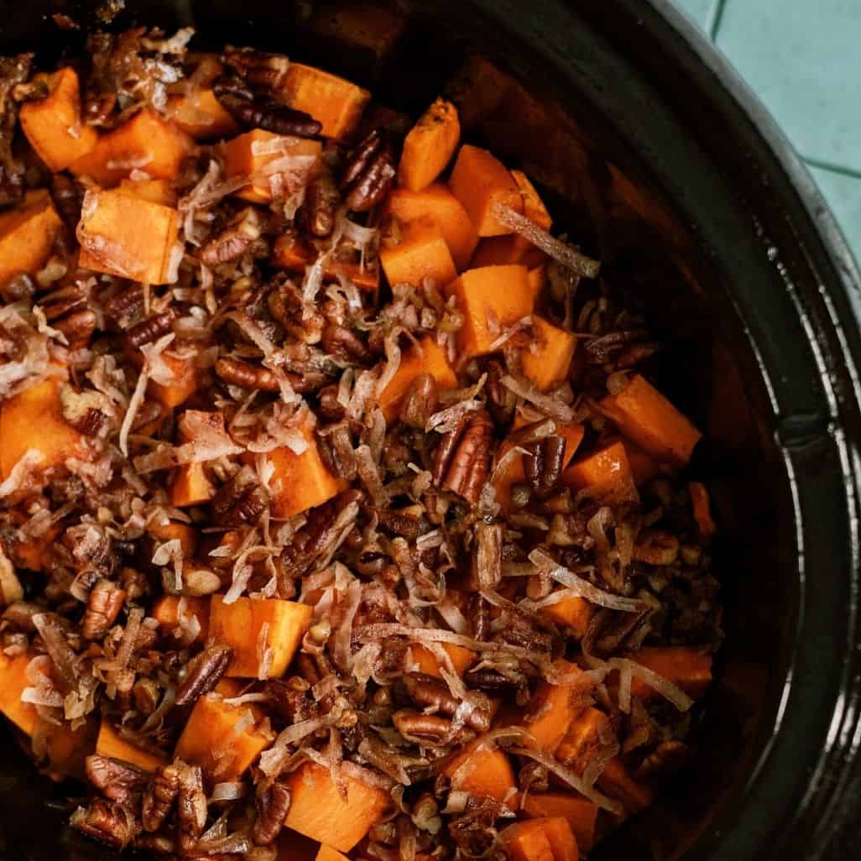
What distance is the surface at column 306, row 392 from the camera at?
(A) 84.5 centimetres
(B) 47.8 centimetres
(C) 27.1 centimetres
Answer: (B)
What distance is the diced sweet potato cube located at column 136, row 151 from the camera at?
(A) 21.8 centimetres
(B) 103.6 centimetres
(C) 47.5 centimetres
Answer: (C)
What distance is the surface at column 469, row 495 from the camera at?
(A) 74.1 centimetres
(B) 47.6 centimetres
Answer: (B)
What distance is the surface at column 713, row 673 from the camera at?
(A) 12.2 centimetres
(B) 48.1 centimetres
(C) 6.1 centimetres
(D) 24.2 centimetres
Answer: (B)
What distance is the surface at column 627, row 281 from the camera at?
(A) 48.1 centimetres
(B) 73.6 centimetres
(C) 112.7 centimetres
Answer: (A)
